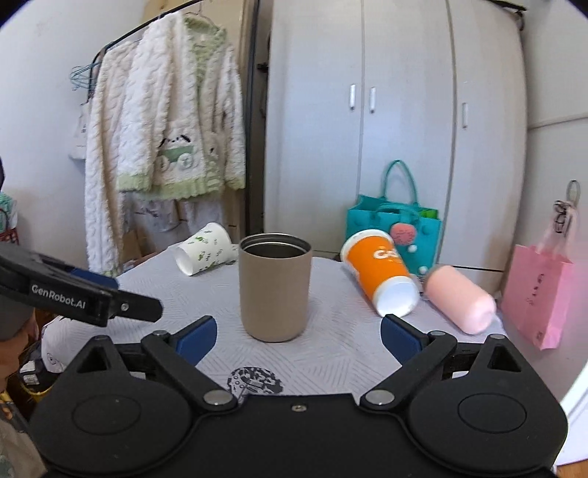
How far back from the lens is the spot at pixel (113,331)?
Approx. 10.6 in.
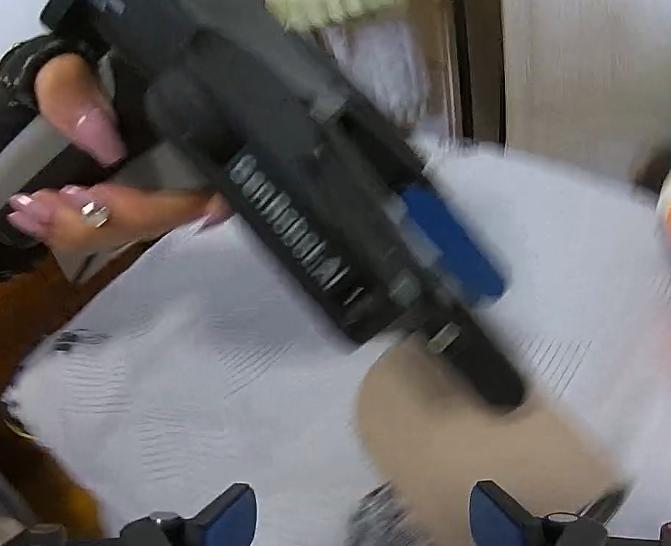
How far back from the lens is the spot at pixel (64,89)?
Approx. 6.0 in.
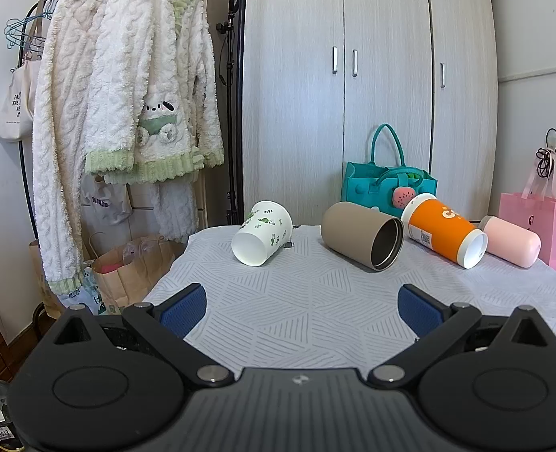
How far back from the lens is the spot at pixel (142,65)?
Approx. 22.1 in.
